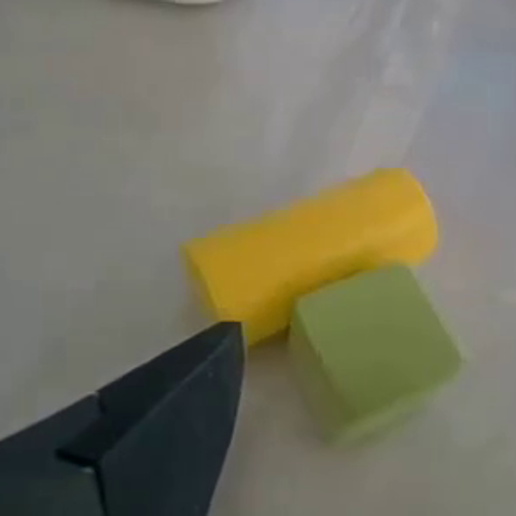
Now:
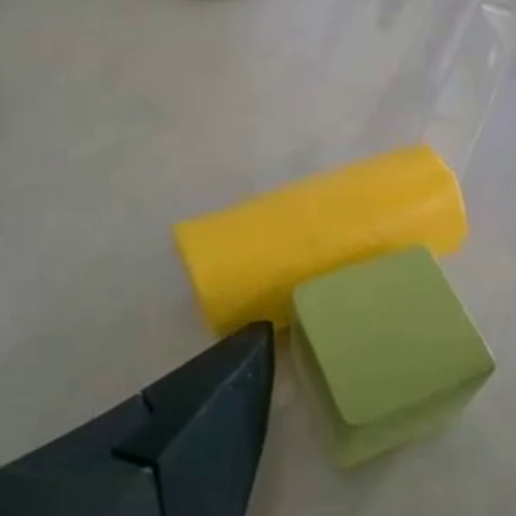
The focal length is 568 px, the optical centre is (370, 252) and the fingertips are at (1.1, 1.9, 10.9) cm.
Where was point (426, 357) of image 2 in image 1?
[411, 359]
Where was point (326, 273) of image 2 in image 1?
[322, 287]
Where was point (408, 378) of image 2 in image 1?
[398, 377]
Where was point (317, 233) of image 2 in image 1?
[312, 251]
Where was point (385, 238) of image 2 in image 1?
[369, 253]
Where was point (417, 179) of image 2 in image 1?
[395, 200]
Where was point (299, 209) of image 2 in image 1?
[296, 230]
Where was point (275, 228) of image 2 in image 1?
[276, 247]
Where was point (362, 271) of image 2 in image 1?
[355, 287]
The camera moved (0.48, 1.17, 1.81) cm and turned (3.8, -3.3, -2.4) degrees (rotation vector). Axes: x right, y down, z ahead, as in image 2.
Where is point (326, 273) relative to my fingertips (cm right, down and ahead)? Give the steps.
Match in image 1: (322, 287)
Lens distortion: small
With the camera's turn undone = (322, 287) rotated by (-3.8, 3.3, 2.4) degrees = (352, 323)
Disparity in y = 323 - 273 = 50 px
Pixels from centre = 323 - 252 = 71 px
Depth = (focal length * move down - pixels from centre * move ahead) / disparity = (568 * 1.17 - 71 * 1.81) / 50 = (664.56 - 128.51) / 50 = 536.05 / 50 = 10.7 cm
Right of the camera = (x - centre x) * depth / focal length = (326 - 370) * 10.7 / 568 = -0.8 cm
Down from the camera = (y - centre y) * depth / focal length = (273 - 252) * 10.7 / 568 = 0.4 cm
Offset = (right, down, depth) - fingertips = (-0.8, 0.4, 10.7) - (1.1, 1.9, 10.9) = (-1.9, -1.5, -0.2) cm
Would the fingertips close on that exact spot? maybe
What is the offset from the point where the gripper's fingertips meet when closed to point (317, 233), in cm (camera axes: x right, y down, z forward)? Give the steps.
Match in image 1: (312, 251)
Lens distortion: small
With the camera's turn undone = (312, 251) rotated by (-3.8, 3.3, 2.4) degrees = (344, 287)
Disparity in y = 287 - 233 = 54 px
Pixels from centre = 287 - 252 = 35 px
Depth = (focal length * move down - pixels from centre * move ahead) / disparity = (568 * 1.17 - 35 * 1.81) / 54 = (664.56 - 63.35) / 54 = 601.21 / 54 = 11.1 cm
Right of the camera = (x - centre x) * depth / focal length = (317 - 370) * 11.1 / 568 = -1.0 cm
Down from the camera = (y - centre y) * depth / focal length = (233 - 252) * 11.1 / 568 = -0.4 cm
Offset = (right, down, depth) - fingertips = (-1.0, -0.4, 11.1) - (1.1, 1.9, 10.9) = (-2.1, -2.3, 0.2) cm
Would the fingertips close on that exact spot? no
